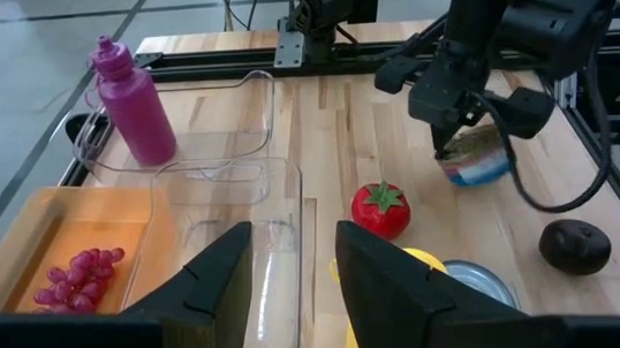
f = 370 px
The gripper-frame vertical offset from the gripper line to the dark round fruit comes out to 144 mm down.
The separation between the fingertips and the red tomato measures 325 mm.
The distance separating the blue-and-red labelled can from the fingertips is 423 mm.
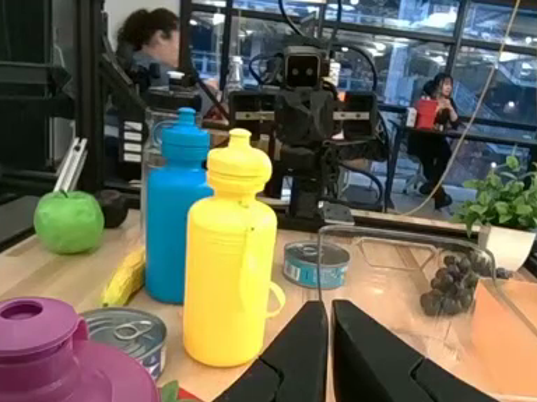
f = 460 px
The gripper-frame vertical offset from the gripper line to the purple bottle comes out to 4 mm down.
